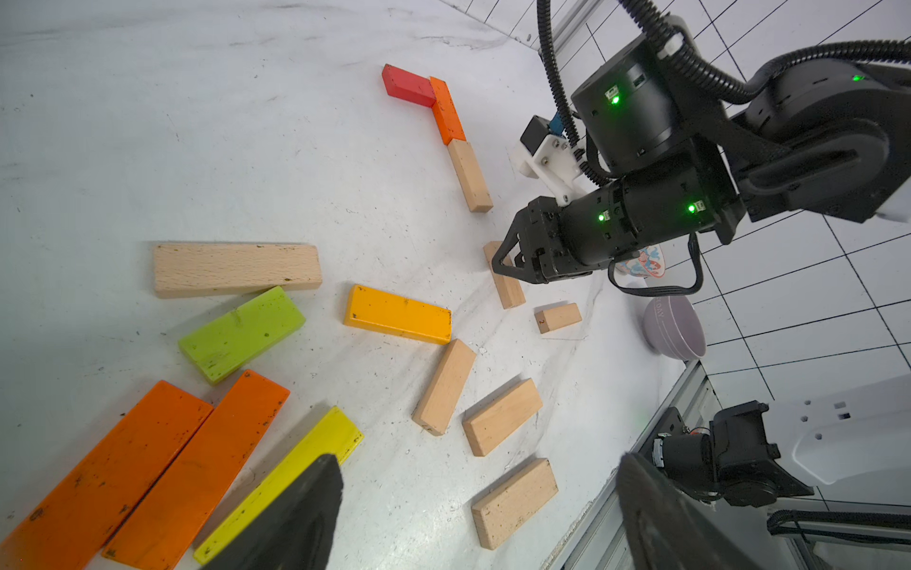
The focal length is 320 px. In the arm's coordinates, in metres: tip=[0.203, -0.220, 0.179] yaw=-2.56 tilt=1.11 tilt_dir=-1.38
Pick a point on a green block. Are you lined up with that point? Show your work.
Green block: pixel (242, 333)
Spot straight below the gripper: (317, 472)
Gap right in the picture ≈ -0.064 m
Gap up in the picture ≈ 0.070 m
Picture right, in the arm's axes = (cos(yaw), sin(yaw)) = (cos(-2.56), sin(-2.56)) = (-0.836, -0.549)
Picture up, in the arm's axes = (-sin(yaw), cos(yaw)) = (0.549, -0.836)
Move = gap right × picture right + gap up × picture up = -0.064 × (-0.836, -0.549) + 0.070 × (0.549, -0.836) = (0.092, -0.023) m
New position = tip + move = (0.203, -0.220) + (0.092, -0.023) = (0.295, -0.243) m
Distance to move = √(0.092² + (-0.023)²) = 0.095 m
Lined up (within 0.02 m)? 0.095 ≥ 0.02, so no
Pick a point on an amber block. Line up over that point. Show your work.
Amber block: pixel (398, 312)
Spot straight below the gripper: (317, 472)
Gap right in the picture ≈ 0.036 m
Gap up in the picture ≈ 0.109 m
Picture right, in the arm's axes = (cos(yaw), sin(yaw)) = (cos(-2.56), sin(-2.56)) = (-0.836, -0.549)
Picture up, in the arm's axes = (-sin(yaw), cos(yaw)) = (0.549, -0.836)
Move = gap right × picture right + gap up × picture up = 0.036 × (-0.836, -0.549) + 0.109 × (0.549, -0.836) = (0.030, -0.111) m
New position = tip + move = (0.203, -0.220) + (0.030, -0.111) = (0.233, -0.331) m
Distance to move = √(0.030² + (-0.111)²) = 0.115 m
Lined up to begin with (within 0.02 m)? 0.115 ≥ 0.02, so no
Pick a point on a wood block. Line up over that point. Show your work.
Wood block: pixel (470, 174)
Spot straight below the gripper: (317, 472)
Gap right in the picture ≈ 0.105 m
Gap up in the picture ≈ 0.300 m
Picture right, in the arm's axes = (cos(yaw), sin(yaw)) = (cos(-2.56), sin(-2.56)) = (-0.836, -0.549)
Picture up, in the arm's axes = (-sin(yaw), cos(yaw)) = (0.549, -0.836)
Move = gap right × picture right + gap up × picture up = 0.105 × (-0.836, -0.549) + 0.300 × (0.549, -0.836) = (0.077, -0.308) m
New position = tip + move = (0.203, -0.220) + (0.077, -0.308) = (0.280, -0.528) m
Distance to move = √(0.077² + (-0.308)²) = 0.317 m
Lined up to begin with (within 0.02 m)? 0.317 ≥ 0.02, so no
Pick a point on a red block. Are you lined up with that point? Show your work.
Red block: pixel (406, 85)
Spot straight below the gripper: (317, 472)
Gap right in the picture ≈ 0.010 m
Gap up in the picture ≈ 0.373 m
Picture right, in the arm's axes = (cos(yaw), sin(yaw)) = (cos(-2.56), sin(-2.56)) = (-0.836, -0.549)
Picture up, in the arm's axes = (-sin(yaw), cos(yaw)) = (0.549, -0.836)
Move = gap right × picture right + gap up × picture up = 0.010 × (-0.836, -0.549) + 0.373 × (0.549, -0.836) = (0.196, -0.317) m
New position = tip + move = (0.203, -0.220) + (0.196, -0.317) = (0.399, -0.537) m
Distance to move = √(0.196² + (-0.317)²) = 0.373 m
Lined up (within 0.02 m)? 0.373 ≥ 0.02, so no
